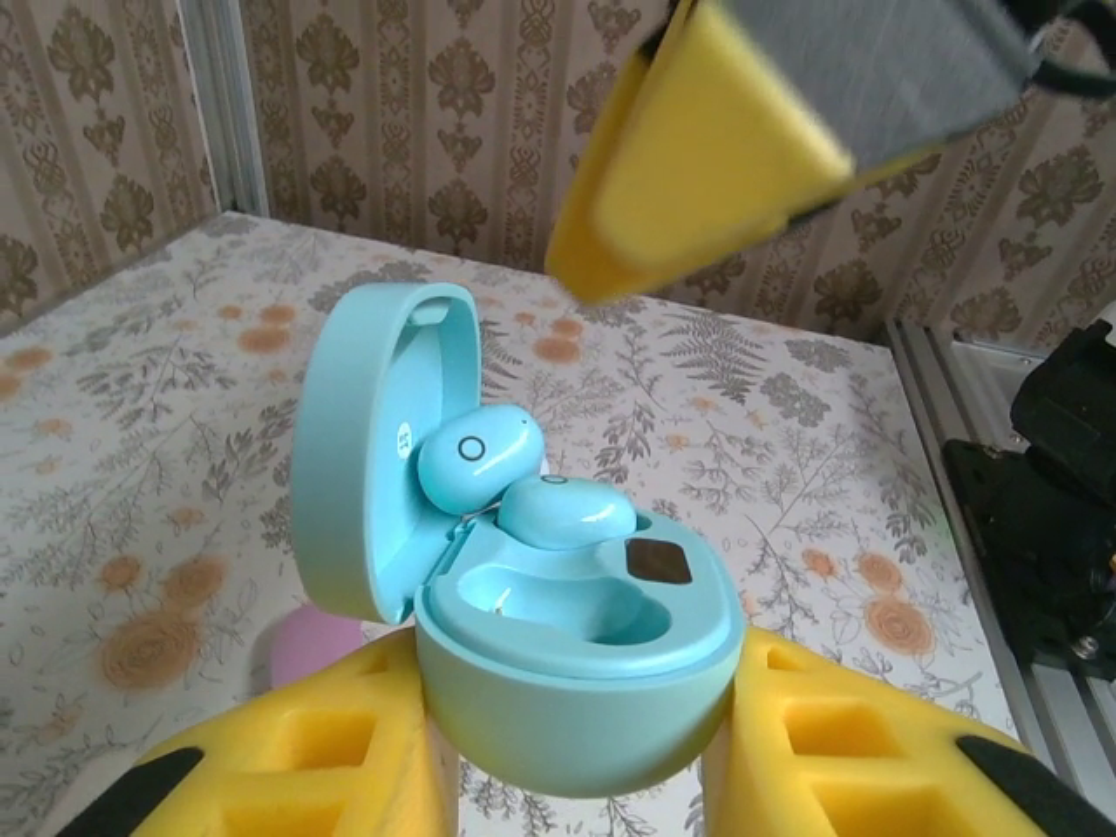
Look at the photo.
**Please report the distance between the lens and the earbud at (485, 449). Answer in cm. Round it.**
10 cm, roughly.

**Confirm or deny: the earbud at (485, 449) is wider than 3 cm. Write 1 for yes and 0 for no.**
0

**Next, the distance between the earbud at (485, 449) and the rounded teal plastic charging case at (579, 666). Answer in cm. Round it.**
About 4 cm apart.

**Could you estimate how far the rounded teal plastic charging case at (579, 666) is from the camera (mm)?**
About 65 mm.

